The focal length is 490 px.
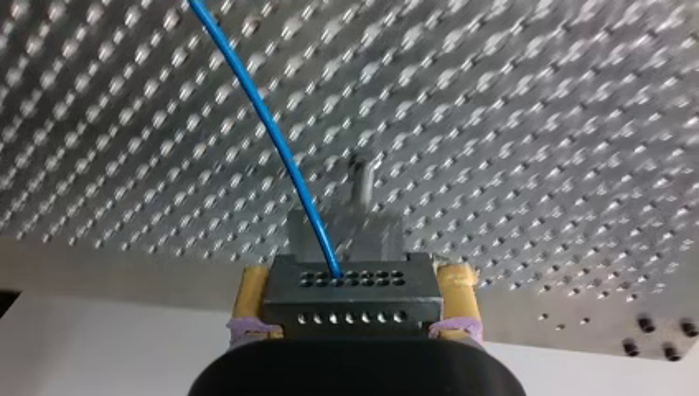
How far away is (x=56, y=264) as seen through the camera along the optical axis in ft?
1.252

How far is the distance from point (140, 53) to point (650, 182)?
29.0 cm

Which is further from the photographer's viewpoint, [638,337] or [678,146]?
[638,337]

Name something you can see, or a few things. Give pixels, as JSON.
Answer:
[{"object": "dark connector", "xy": [350, 292]}]

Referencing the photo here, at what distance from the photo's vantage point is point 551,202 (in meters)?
0.300

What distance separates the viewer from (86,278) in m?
0.388

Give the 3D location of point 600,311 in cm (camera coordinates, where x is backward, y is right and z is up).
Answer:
(-35.6, 17.8, -7.1)

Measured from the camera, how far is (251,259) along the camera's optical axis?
1.170 ft

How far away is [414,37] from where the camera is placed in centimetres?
24.4

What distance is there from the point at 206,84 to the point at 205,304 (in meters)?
0.192

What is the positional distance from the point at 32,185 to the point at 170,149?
0.106 meters

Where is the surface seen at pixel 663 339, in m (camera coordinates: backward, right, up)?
(-0.368, 0.231, -0.094)

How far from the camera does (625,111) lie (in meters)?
0.259

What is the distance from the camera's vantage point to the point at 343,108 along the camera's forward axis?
0.271m

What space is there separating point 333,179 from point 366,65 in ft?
0.249

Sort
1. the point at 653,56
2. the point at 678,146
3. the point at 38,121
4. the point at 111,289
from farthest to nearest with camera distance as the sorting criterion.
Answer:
the point at 111,289 → the point at 38,121 → the point at 678,146 → the point at 653,56

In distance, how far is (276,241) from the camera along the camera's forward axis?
342mm

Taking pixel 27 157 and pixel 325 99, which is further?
pixel 27 157
